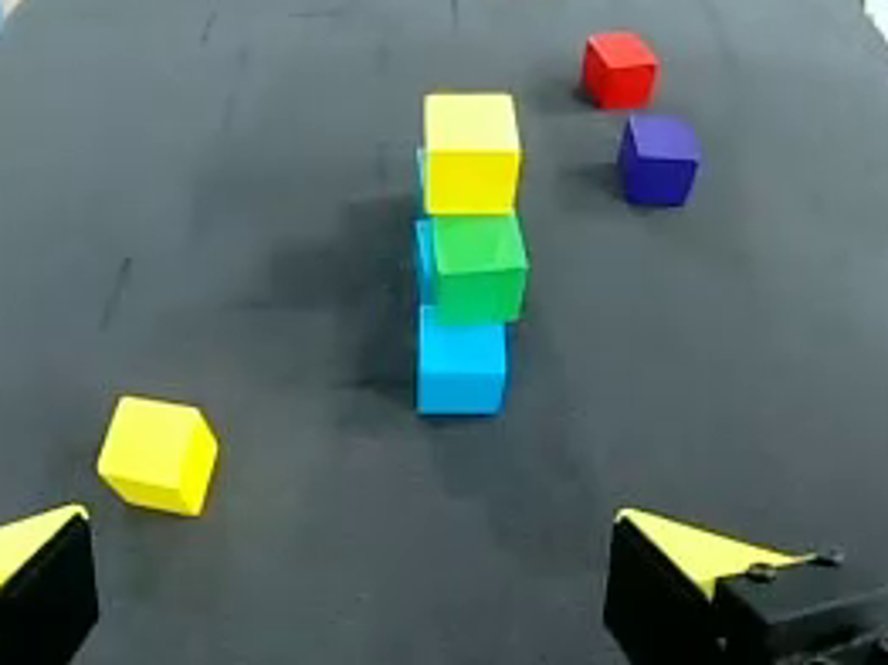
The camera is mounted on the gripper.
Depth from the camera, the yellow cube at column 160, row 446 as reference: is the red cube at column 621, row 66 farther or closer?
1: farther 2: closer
1

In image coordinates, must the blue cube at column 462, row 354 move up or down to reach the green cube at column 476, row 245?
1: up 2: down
1

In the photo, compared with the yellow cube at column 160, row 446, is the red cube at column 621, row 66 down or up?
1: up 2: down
1

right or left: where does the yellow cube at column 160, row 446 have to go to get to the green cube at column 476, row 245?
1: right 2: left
1

